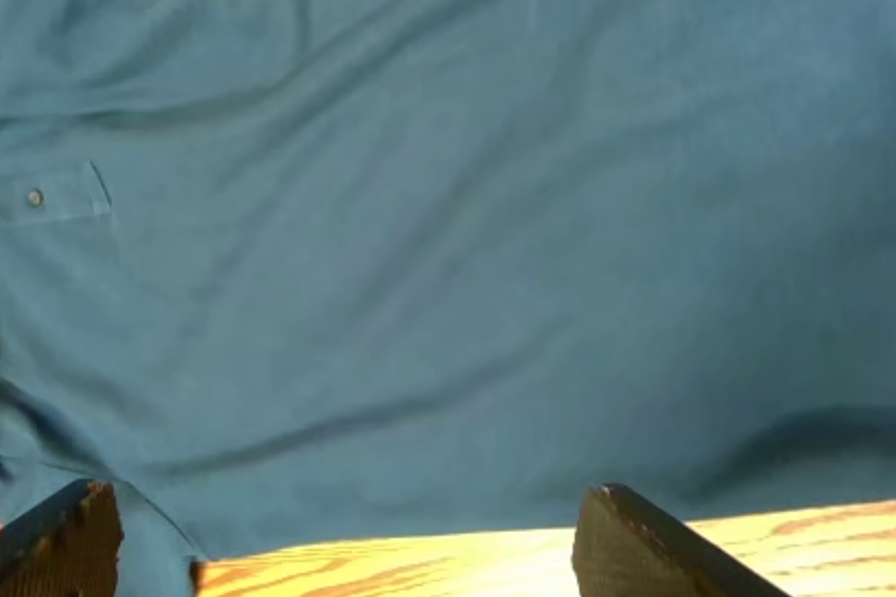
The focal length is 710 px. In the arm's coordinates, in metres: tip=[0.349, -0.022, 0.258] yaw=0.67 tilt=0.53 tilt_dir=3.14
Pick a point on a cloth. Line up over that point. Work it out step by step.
Cloth: at (462, 208)
Spot straight below the gripper: (583, 281)
Gap right in the image ≈ -0.060 m
Gap up in the image ≈ 0.032 m
Image right, in the arm's axes = (cos(yaw), sin(yaw)) = (cos(0.67), sin(0.67)) = (0.784, 0.621)
Image up, in the arm's axes = (-sin(yaw), cos(yaw)) = (-0.621, 0.784)
Move = gap right * image right + gap up * image up = -0.060 * (0.784, 0.621) + 0.032 * (-0.621, 0.784) = (-0.067, -0.012) m
Goal = tip + move = (0.349, -0.022) + (-0.067, -0.012) = (0.282, -0.034) m
Distance to move = sqrt((-0.067)^2 + (-0.012)^2) = 0.068 m
Lined up to begin with (within 0.02 m)? 0.068 >= 0.02, so no
